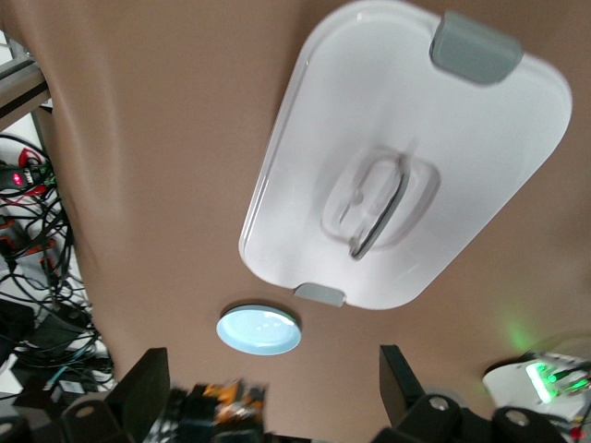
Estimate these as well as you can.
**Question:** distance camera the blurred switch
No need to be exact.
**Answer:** Roughly 9 in.

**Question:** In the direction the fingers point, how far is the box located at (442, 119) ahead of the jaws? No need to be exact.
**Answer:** Roughly 6 in.

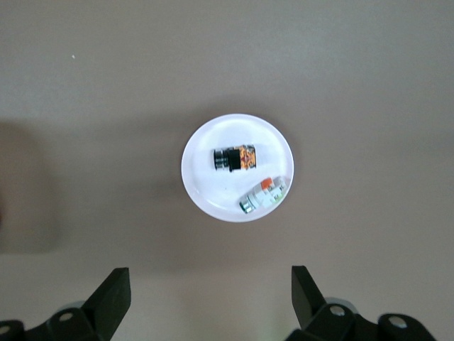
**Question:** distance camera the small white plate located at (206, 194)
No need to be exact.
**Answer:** Roughly 19 in.

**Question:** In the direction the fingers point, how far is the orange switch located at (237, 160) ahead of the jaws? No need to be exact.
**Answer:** Roughly 11 in.

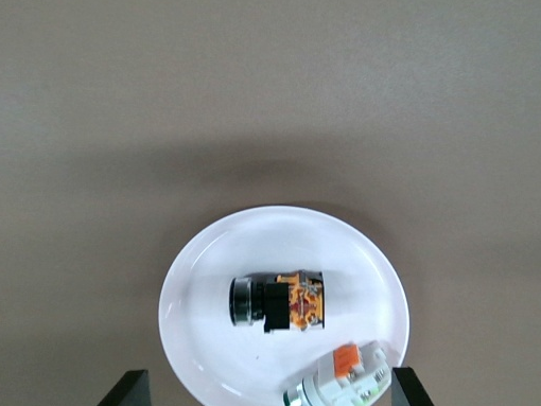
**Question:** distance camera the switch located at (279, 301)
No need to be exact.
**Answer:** Roughly 11 in.

